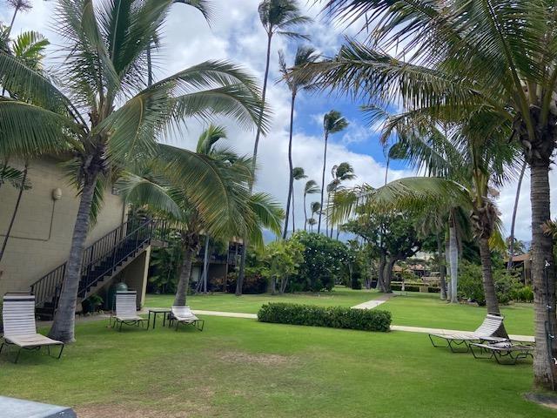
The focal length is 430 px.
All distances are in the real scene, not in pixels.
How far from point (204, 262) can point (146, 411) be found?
27.6 metres

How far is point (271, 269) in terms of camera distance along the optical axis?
116ft

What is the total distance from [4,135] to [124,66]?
3042 millimetres

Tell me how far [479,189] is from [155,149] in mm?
8287

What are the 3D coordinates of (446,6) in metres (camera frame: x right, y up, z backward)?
(2.10, 2.53, -5.35)

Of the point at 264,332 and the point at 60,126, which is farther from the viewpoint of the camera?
the point at 264,332

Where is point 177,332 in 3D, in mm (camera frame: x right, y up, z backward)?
(-2862, -3506, -12164)

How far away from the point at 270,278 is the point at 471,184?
26.1 meters

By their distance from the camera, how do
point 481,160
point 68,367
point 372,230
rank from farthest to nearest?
point 372,230, point 481,160, point 68,367

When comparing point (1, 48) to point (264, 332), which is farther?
point (264, 332)

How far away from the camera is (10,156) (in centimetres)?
920

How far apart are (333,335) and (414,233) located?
33.2 meters

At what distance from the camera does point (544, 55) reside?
229 inches

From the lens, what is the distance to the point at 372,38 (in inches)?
236

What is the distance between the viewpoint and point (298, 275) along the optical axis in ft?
135

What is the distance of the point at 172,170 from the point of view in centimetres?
989

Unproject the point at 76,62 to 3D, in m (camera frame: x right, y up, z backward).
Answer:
(-4.58, 3.32, -9.66)

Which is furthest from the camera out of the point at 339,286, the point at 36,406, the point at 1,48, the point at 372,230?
the point at 339,286

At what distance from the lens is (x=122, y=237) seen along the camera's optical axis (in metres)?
17.2

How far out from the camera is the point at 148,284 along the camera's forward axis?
31531 mm

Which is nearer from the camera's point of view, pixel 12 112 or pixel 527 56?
pixel 527 56

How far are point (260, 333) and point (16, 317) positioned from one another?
6.45m

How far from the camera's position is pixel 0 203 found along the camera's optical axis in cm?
1225
